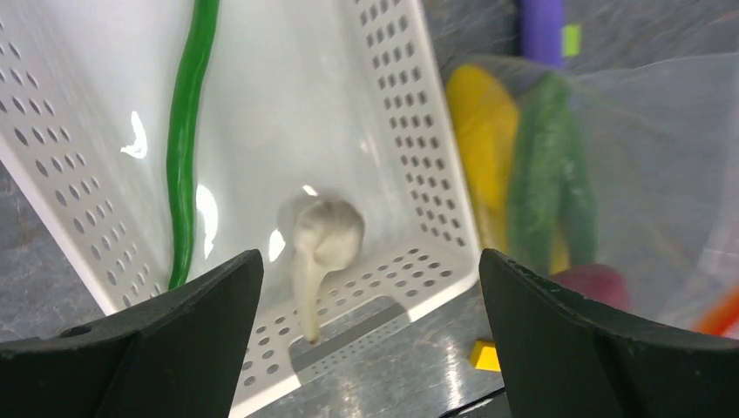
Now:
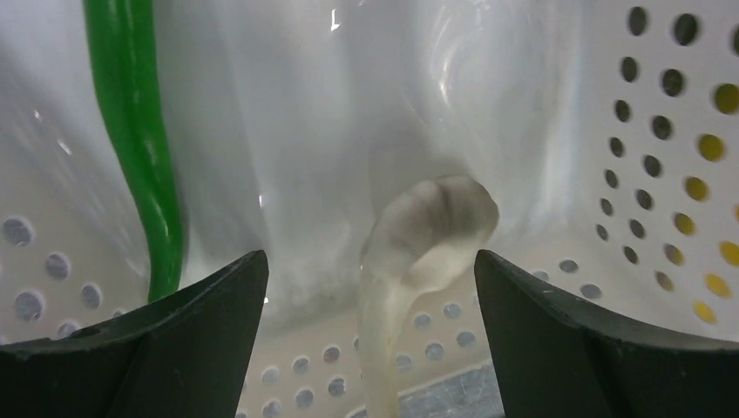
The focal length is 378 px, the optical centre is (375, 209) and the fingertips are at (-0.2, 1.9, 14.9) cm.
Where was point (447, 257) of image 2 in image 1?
[339, 245]
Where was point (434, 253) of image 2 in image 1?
[330, 241]
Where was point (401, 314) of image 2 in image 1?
[317, 279]
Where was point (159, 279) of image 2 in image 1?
[176, 274]
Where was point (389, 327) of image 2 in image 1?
[310, 283]
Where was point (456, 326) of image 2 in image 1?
[353, 289]
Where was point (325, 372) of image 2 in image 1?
[276, 327]
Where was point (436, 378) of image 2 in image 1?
[341, 314]
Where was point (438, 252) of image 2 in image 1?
[333, 240]
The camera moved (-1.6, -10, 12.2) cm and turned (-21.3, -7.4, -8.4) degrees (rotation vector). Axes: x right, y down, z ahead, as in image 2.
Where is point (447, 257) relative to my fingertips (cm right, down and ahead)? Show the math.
Match in image 1: (339, 245)
Lens distortion: small
With the camera's turn undone = (339, 245) rotated by (21.3, 7.4, 8.4) degrees = (394, 100)
Parallax in y = 100 - 257 = -157 px
Pixels from centre = 100 - 209 = -109 px
Depth = (focal length * move down - pixels from centre * move ahead) / parallax = (378 * (-10) - (-109) * 12.2) / (-157) = (-3780 - (-1329.8)) / (-157) = -2450.2 / (-157) = 15.6 cm
Right of the camera = (x - centre x) * depth / focal length = (447 - 375) * 15.6 / 378 = 3.0 cm
Down from the camera = (y - centre y) * depth / focal length = (257 - 209) * 15.6 / 378 = 2.0 cm
Offset = (right, down, depth) - fingertips = (3.0, 2.0, 15.6) - (-0.2, 1.9, 14.9) = (3.2, 0.1, 0.7) cm
Between the fingers? maybe
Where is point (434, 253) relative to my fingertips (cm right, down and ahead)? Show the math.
Match in image 1: (330, 241)
Lens distortion: small
With the camera's turn undone = (330, 241) rotated by (21.3, 7.4, 8.4) degrees = (385, 94)
Parallax in y = 94 - 253 = -159 px
Pixels from centre = 94 - 209 = -115 px
Depth = (focal length * move down - pixels from centre * move ahead) / parallax = (378 * (-10) - (-115) * 12.2) / (-159) = (-3780 - (-1403)) / (-159) = -2377 / (-159) = 14.9 cm
Right of the camera = (x - centre x) * depth / focal length = (434 - 375) * 14.9 / 378 = 2.3 cm
Down from the camera = (y - centre y) * depth / focal length = (253 - 209) * 14.9 / 378 = 1.7 cm
Offset = (right, down, depth) - fingertips = (2.3, 1.7, 14.9) - (-0.2, 1.9, 14.9) = (2.5, -0.2, 0.0) cm
Between the fingers? maybe
